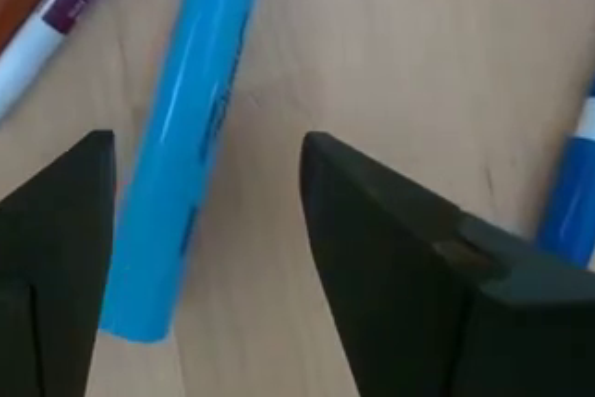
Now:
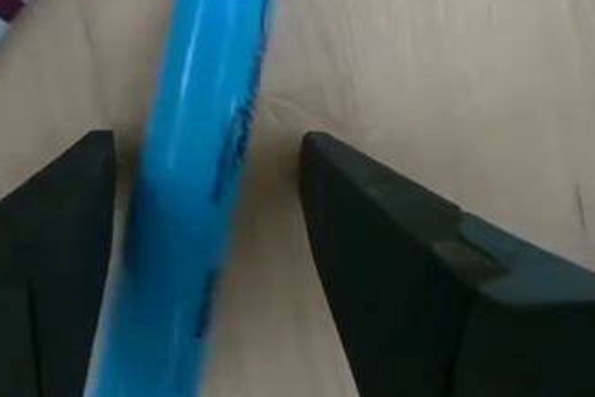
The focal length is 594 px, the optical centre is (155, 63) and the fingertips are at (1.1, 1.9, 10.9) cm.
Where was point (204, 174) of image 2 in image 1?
[197, 140]
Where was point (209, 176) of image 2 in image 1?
[200, 142]
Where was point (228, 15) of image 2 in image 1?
[214, 29]
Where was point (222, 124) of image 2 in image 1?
[207, 106]
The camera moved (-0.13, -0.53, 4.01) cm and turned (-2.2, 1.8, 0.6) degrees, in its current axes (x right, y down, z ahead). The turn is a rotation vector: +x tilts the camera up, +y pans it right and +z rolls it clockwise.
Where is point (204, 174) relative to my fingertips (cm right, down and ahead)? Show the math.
In image 1: (197, 140)
Lens distortion: small
With the camera's turn undone = (197, 140) rotated by (2.2, -1.8, -0.6) degrees = (179, 116)
Shift in y = 116 - 174 = -58 px
Pixels from centre = 116 - 63 = 53 px
Depth = (focal length × move down - pixels from centre × move ahead) / shift = (594 × (-0.53) - 53 × 4.01) / (-58) = (-314.82 - 212.53) / (-58) = -527.35 / (-58) = 9.1 cm
Right of the camera = (x - centre x) × depth / focal length = (204 - 155) × 9.1 / 594 = 0.8 cm
Down from the camera = (y - centre y) × depth / focal length = (174 - 63) × 9.1 / 594 = 1.7 cm
From the fingertips = (right, down, depth) - fingertips = (0.8, 1.7, 9.1) - (1.1, 1.9, 10.9) = (-0.3, -0.2, -1.8) cm
If I closed now, would that point be between the fingertips? yes
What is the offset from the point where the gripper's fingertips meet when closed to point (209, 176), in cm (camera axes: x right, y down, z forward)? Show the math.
In image 1: (200, 142)
Lens distortion: small
With the camera's turn undone = (200, 142) rotated by (2.2, -1.8, -0.6) degrees = (182, 118)
Shift in y = 118 - 176 = -58 px
Pixels from centre = 118 - 63 = 55 px
Depth = (focal length × move down - pixels from centre × move ahead) / shift = (594 × (-0.53) - 55 × 4.01) / (-58) = (-314.82 - 220.55) / (-58) = -535.37 / (-58) = 9.2 cm
Right of the camera = (x - centre x) × depth / focal length = (209 - 155) × 9.2 / 594 = 0.8 cm
Down from the camera = (y - centre y) × depth / focal length = (176 - 63) × 9.2 / 594 = 1.8 cm
From the fingertips = (right, down, depth) - fingertips = (0.8, 1.8, 9.2) - (1.1, 1.9, 10.9) = (-0.3, -0.1, -1.7) cm
If I closed now, would that point be between the fingertips? yes
